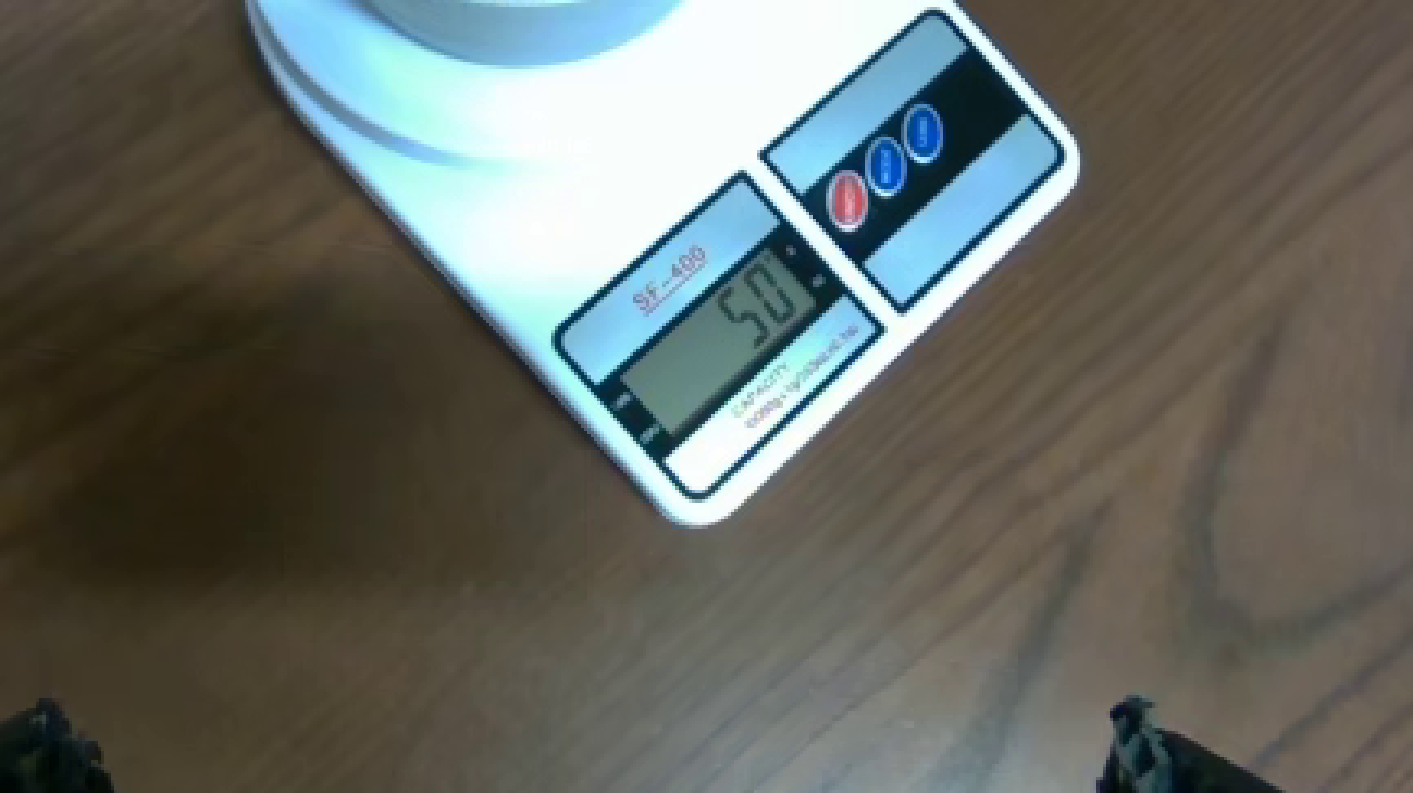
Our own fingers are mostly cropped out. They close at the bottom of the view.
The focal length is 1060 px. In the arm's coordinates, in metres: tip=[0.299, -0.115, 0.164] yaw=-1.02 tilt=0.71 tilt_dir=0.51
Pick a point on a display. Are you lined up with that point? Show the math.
Display: pixel (748, 314)
Where the gripper would land if lowered vertically: (578, 724)
Offset right in the picture: about 0.042 m
Offset up in the picture: about 0.100 m
Picture right, in the arm's axes = (cos(yaw), sin(yaw)) = (cos(-1.02), sin(-1.02)) = (0.523, -0.852)
Picture up, in the arm's axes = (-sin(yaw), cos(yaw)) = (0.852, 0.523)
Move = offset right * picture right + offset up * picture up = 0.042 * (0.523, -0.852) + 0.100 * (0.852, 0.523) = (0.107, 0.017) m
Target = tip + move = (0.299, -0.115) + (0.107, 0.017) = (0.406, -0.098) m
Distance to move = sqrt(0.107^2 + 0.017^2) = 0.108 m
Lined up (within 0.02 m)? 0.108 >= 0.02, so no
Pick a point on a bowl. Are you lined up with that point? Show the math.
Bowl: pixel (504, 31)
Where the gripper would land if lowered vertically: (578, 724)
Offset right in the picture: about -0.019 m
Offset up in the picture: about 0.144 m
Picture right, in the arm's axes = (cos(yaw), sin(yaw)) = (cos(-1.02), sin(-1.02)) = (0.523, -0.852)
Picture up, in the arm's axes = (-sin(yaw), cos(yaw)) = (0.852, 0.523)
Move = offset right * picture right + offset up * picture up = -0.019 * (0.523, -0.852) + 0.144 * (0.852, 0.523) = (0.113, 0.091) m
Target = tip + move = (0.299, -0.115) + (0.113, 0.091) = (0.412, -0.024) m
Distance to move = sqrt(0.113^2 + 0.091^2) = 0.145 m
Lined up (within 0.02 m)? 0.145 >= 0.02, so no
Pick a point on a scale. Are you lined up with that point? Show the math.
Scale: pixel (713, 203)
Where the gripper would land if lowered vertically: (578, 724)
Offset right in the picture: about 0.032 m
Offset up in the picture: about 0.128 m
Picture right, in the arm's axes = (cos(yaw), sin(yaw)) = (cos(-1.02), sin(-1.02)) = (0.523, -0.852)
Picture up, in the arm's axes = (-sin(yaw), cos(yaw)) = (0.852, 0.523)
Move = offset right * picture right + offset up * picture up = 0.032 * (0.523, -0.852) + 0.128 * (0.852, 0.523) = (0.126, 0.040) m
Target = tip + move = (0.299, -0.115) + (0.126, 0.040) = (0.425, -0.075) m
Distance to move = sqrt(0.126^2 + 0.040^2) = 0.132 m
Lined up (within 0.02 m)? 0.132 >= 0.02, so no
